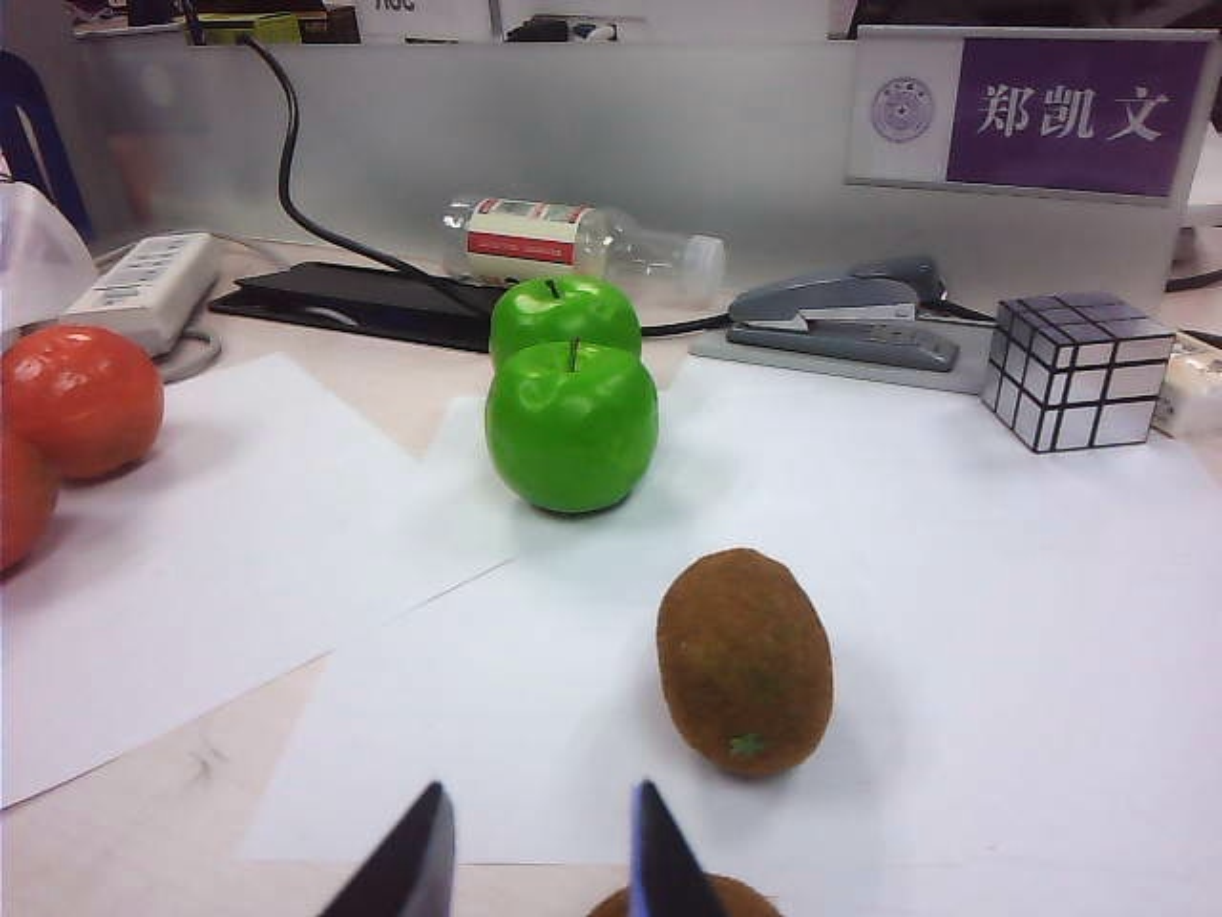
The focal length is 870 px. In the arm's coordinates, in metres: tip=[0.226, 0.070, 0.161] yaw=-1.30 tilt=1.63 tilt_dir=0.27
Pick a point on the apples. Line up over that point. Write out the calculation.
Apples: at (569, 426)
Spot straight below the gripper: below the image
Offset right in the image: about -0.023 m
Offset up in the image: about 0.258 m
Image right, in the arm's axes = (cos(yaw), sin(yaw)) = (cos(-1.30), sin(-1.30)) = (0.267, -0.964)
Image up, in the arm's axes = (-sin(yaw), cos(yaw)) = (0.964, 0.267)
Move = offset right * image right + offset up * image up = -0.023 * (0.267, -0.964) + 0.258 * (0.964, 0.267) = (0.243, 0.091) m
Target = tip + move = (0.226, 0.070) + (0.243, 0.091) = (0.469, 0.161) m
Distance to move = sqrt(0.243^2 + 0.091^2) = 0.259 m
Lined up already (within 0.02 m)? 0.259 >= 0.02, so no
